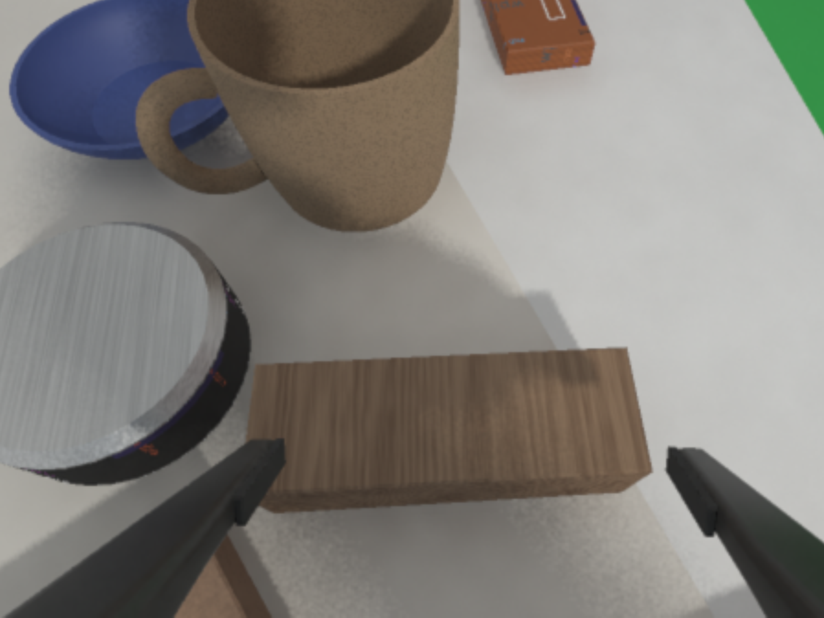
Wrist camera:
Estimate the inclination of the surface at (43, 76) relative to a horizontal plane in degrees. 59
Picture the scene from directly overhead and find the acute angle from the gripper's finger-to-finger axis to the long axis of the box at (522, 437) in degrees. 5
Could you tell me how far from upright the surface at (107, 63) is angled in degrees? 48
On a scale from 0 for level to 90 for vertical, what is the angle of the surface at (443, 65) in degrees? 89
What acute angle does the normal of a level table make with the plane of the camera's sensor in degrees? 63
